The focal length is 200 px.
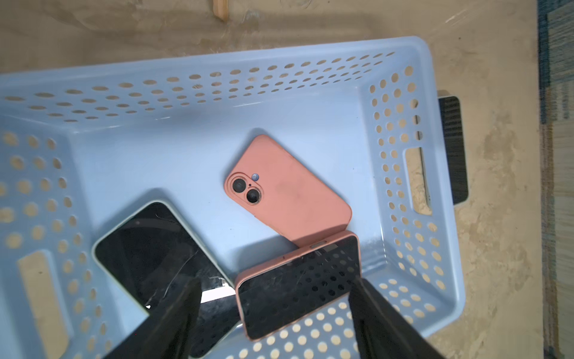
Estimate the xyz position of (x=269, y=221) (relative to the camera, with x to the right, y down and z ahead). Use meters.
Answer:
(-0.010, 0.047, 0.212)

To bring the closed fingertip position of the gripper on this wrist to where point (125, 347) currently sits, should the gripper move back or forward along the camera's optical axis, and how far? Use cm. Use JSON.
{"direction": "back", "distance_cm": 3.7}

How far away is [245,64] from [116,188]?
0.157 meters

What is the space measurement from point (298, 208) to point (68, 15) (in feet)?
0.866

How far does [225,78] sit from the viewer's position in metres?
0.151

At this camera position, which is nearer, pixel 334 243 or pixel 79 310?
pixel 79 310

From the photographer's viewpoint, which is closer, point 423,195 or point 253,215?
point 253,215

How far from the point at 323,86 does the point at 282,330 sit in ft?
0.817

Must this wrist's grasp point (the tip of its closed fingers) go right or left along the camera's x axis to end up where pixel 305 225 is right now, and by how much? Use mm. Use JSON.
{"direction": "right", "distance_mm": 30}

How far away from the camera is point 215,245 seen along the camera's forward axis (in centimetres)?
20.7

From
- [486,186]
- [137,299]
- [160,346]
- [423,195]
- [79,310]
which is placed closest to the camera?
[160,346]

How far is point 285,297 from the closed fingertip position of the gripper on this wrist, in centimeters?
13.4

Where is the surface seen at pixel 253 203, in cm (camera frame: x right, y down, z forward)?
(-2.5, 2.8, 20.6)

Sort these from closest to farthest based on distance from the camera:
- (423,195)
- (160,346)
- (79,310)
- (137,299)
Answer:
(160,346) → (79,310) → (137,299) → (423,195)

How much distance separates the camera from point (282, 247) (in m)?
0.225

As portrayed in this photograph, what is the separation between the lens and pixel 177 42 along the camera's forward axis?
7.63 inches

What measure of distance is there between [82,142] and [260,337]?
23.9 cm

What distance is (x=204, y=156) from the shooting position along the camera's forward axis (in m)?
0.202

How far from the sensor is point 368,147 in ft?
0.830

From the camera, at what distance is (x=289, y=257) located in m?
0.209

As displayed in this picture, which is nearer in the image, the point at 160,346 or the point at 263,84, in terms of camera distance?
the point at 160,346

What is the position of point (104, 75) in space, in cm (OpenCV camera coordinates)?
(-10.0, -5.3, 11.6)

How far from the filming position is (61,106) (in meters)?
0.138

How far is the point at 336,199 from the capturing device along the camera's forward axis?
0.232 m

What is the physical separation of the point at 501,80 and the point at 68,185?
569mm

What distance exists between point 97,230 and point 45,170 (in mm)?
59

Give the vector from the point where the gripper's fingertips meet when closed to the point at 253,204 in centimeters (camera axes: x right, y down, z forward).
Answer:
(-2.5, -2.1, 11.1)
